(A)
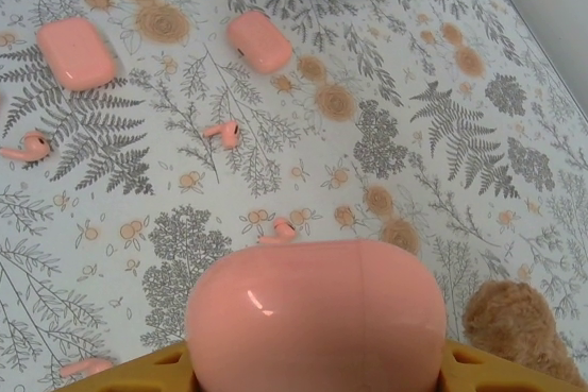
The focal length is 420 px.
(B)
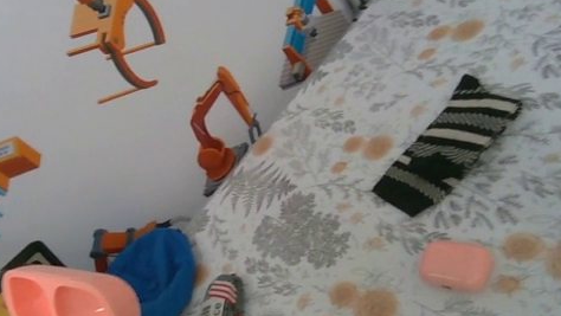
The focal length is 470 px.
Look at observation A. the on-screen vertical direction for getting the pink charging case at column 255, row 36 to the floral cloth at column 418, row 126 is down
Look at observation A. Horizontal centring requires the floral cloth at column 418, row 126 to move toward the left.
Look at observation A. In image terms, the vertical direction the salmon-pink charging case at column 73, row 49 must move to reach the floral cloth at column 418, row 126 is down.
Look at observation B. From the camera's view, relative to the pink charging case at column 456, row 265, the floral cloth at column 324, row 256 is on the left.
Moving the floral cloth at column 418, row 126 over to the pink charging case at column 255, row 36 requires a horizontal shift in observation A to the left.
